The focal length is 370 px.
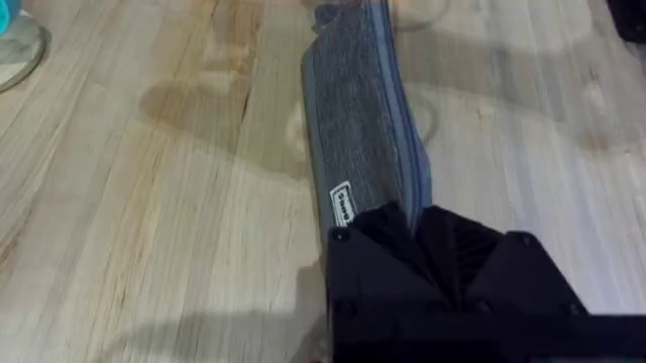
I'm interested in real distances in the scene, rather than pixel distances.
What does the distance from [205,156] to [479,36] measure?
0.984 ft

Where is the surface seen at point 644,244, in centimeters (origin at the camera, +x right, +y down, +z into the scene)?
(26.4, 4.8, 29.9)

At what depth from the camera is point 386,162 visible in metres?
0.210

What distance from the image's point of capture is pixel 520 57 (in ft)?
1.221

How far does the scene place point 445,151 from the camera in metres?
0.318

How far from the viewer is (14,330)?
0.769 ft

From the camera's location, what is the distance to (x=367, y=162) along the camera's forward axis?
221mm

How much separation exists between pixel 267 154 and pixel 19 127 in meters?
0.197

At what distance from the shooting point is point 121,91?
313 mm

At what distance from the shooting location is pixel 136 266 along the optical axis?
0.842ft

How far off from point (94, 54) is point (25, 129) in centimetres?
8.6

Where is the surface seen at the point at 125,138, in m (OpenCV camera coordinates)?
(-0.156, -0.037, 0.296)

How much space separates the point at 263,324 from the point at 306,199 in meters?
0.096

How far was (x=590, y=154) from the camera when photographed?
1.086ft

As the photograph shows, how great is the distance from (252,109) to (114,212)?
13.5 centimetres

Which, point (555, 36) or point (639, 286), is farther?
point (555, 36)

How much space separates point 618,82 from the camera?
1.215 ft

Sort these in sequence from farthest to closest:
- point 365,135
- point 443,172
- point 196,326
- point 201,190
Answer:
point 443,172
point 201,190
point 196,326
point 365,135

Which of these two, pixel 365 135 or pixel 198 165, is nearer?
pixel 365 135

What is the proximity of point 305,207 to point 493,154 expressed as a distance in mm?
172

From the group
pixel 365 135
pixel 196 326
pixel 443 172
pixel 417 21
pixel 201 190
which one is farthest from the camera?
pixel 417 21

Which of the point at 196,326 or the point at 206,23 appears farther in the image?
the point at 206,23

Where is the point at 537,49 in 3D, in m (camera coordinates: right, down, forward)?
(0.224, -0.140, 0.379)
